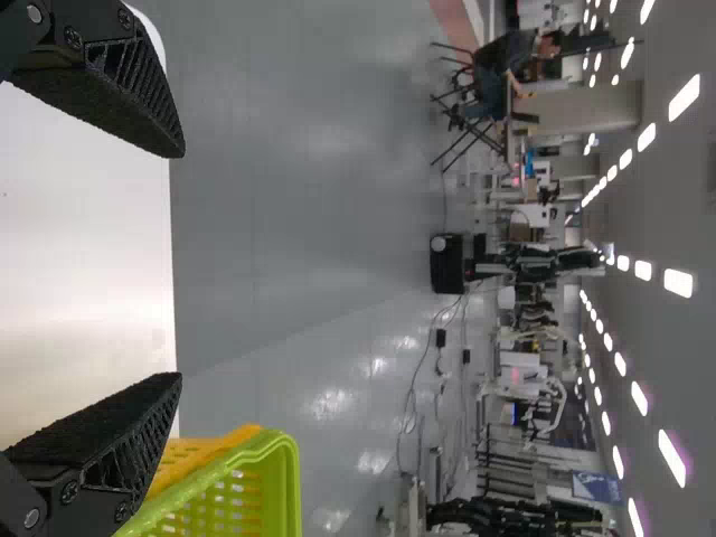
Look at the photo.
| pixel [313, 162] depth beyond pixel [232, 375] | 0.56 m |
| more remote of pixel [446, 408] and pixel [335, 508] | Pixel [446, 408] |
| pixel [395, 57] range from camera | 3.35 m |
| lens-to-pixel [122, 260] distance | 0.46 m |
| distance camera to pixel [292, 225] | 2.08 m |
